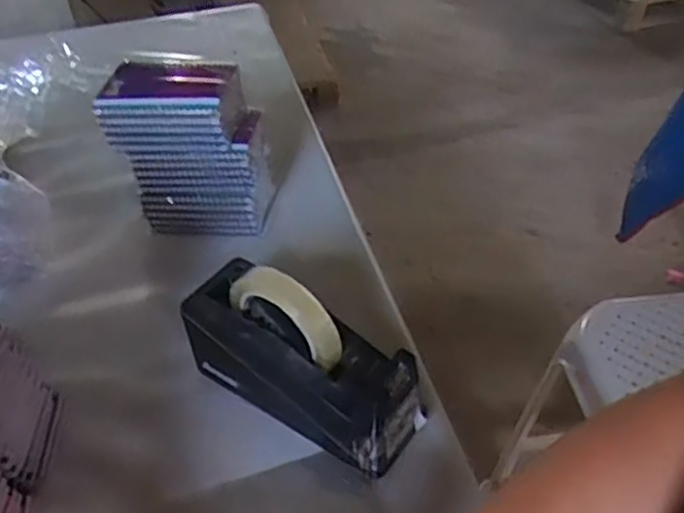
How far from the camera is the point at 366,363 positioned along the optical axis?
0.526m

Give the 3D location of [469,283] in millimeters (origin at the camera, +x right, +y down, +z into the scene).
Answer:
(329, 69, 1730)

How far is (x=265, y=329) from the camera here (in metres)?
0.536

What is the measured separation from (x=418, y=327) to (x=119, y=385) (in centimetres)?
120.6

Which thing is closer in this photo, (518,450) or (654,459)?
(654,459)

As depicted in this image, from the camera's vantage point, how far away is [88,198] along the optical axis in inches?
32.07

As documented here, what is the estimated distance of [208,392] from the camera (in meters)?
0.594

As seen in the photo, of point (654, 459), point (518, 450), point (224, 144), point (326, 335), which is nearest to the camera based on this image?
point (654, 459)

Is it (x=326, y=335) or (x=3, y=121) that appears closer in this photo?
(x=326, y=335)

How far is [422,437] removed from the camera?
54.2 centimetres

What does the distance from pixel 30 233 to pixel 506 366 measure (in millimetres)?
1335

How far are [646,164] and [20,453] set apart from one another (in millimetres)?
1594

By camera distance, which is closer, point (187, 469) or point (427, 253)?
point (187, 469)

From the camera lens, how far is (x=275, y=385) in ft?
1.763

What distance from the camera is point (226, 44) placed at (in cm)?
110.4

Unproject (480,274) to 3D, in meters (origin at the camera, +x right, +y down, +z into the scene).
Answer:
(0.356, 0.046, 1.725)

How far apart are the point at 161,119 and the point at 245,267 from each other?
0.606ft

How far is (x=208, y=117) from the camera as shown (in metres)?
0.652

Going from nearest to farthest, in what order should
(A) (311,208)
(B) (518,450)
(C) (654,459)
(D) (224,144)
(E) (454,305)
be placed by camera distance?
(C) (654,459)
(D) (224,144)
(A) (311,208)
(B) (518,450)
(E) (454,305)

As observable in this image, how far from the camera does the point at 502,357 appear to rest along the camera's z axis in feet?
5.789

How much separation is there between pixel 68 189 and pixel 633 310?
782mm

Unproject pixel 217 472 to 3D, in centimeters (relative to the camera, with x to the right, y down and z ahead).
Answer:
(-10.2, 17.7, 54.8)

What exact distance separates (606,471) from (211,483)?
325mm
